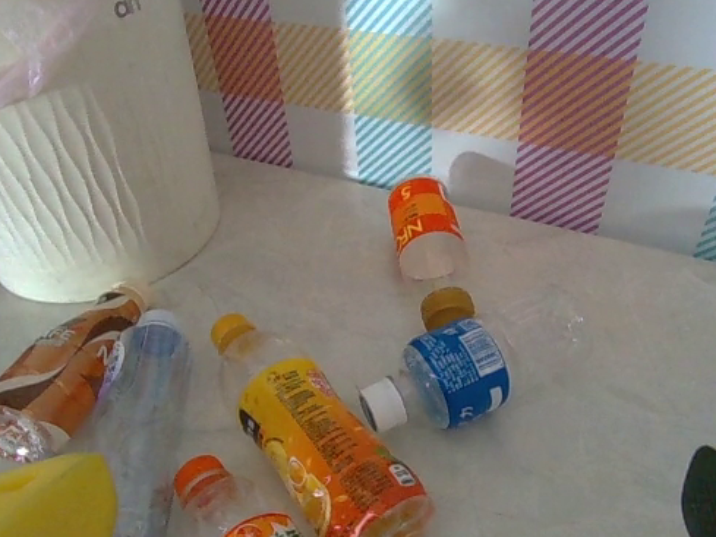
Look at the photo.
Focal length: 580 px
- In the wrist camera image, what side-to-side and up-down translation aligns the tool tip with the yellow-labelled bottle seen at (362, 499)? In mm, please.
- 16 mm left / 164 mm down.
- how much do we shift the wrist sideways to center the fingers on the blue-labelled bottle seen at (450, 382)
In mm, please.
- 35 mm right.
- The blue-labelled bottle seen at (450, 382) — how far ahead of the fingertips along the approach axis? In mm, please.
- 219 mm.
